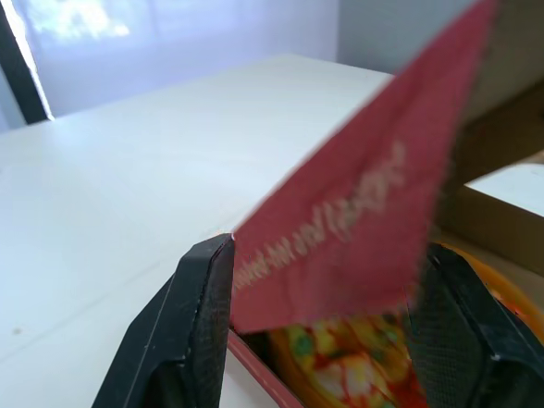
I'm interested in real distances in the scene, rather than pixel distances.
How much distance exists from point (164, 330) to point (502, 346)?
0.189 ft

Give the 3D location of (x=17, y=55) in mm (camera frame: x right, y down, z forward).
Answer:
(-446, -261, 647)

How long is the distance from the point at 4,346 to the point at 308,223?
23.3 cm

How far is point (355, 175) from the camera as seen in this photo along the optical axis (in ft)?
0.272

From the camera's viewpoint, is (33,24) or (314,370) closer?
(314,370)

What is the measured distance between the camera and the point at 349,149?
8.4cm

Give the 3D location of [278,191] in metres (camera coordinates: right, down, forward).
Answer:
(0.002, -0.004, 0.113)

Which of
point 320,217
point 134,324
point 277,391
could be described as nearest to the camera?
point 134,324

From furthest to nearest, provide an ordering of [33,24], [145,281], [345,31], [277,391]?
1. [345,31]
2. [33,24]
3. [145,281]
4. [277,391]

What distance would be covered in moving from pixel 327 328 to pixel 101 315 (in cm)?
15.1

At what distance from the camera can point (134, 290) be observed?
261 mm

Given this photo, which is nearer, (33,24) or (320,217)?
(320,217)

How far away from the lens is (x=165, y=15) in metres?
0.831

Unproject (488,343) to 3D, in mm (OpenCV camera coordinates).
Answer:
(36, 23, 59)

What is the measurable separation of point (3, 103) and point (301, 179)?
0.769 m

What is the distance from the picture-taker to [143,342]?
0.205 ft

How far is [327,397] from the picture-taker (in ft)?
0.598

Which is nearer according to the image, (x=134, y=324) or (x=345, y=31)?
(x=134, y=324)

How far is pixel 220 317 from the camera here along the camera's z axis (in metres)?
0.082

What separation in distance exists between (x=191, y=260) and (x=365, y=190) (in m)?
0.041

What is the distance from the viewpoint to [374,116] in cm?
7.5

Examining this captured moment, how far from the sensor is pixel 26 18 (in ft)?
2.173
